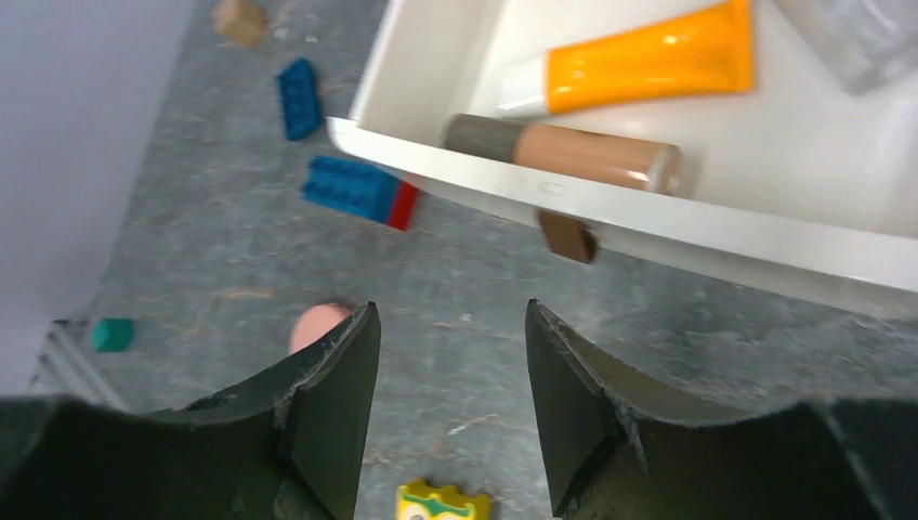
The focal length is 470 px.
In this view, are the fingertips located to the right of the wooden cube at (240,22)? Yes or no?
Yes.

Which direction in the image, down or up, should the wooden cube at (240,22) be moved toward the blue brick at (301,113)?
Down.

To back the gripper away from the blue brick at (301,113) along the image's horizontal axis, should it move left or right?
Right.

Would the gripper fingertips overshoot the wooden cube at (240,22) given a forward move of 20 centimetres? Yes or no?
No.

